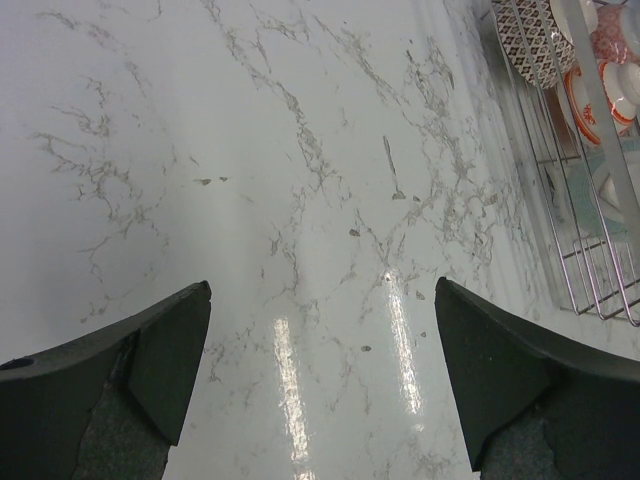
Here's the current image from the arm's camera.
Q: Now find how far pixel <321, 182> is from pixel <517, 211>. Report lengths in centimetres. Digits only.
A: 25.0
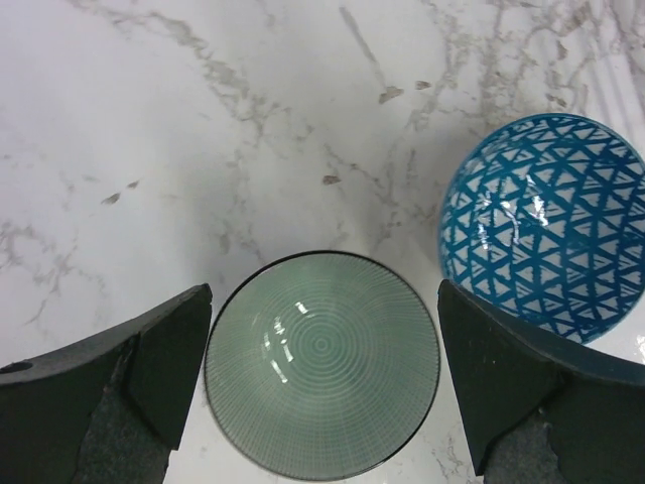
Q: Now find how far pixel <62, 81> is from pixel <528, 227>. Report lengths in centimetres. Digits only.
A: 28.3
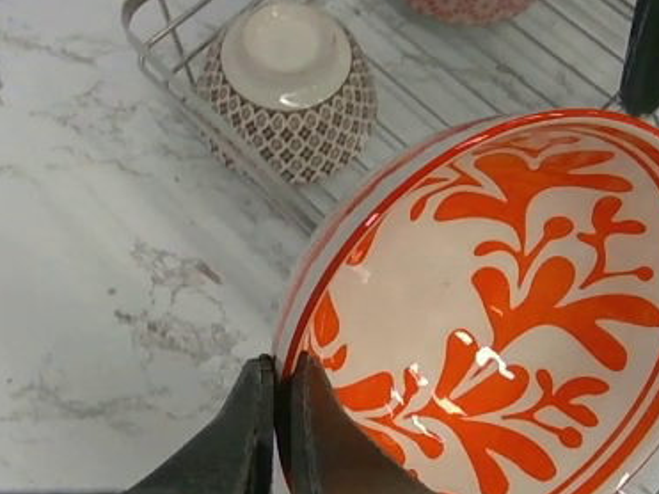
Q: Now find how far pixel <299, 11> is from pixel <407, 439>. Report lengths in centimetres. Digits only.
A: 28.2
